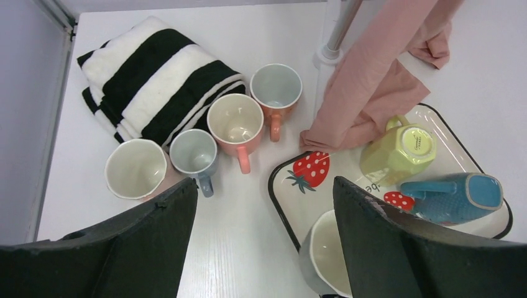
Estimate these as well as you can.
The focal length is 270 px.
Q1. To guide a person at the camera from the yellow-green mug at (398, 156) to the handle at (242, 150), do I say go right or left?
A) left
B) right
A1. A

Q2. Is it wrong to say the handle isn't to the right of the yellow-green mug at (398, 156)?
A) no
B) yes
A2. A

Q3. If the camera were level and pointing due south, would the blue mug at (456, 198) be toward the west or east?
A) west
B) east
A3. A

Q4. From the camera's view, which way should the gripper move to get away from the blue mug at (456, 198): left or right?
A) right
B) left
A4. B

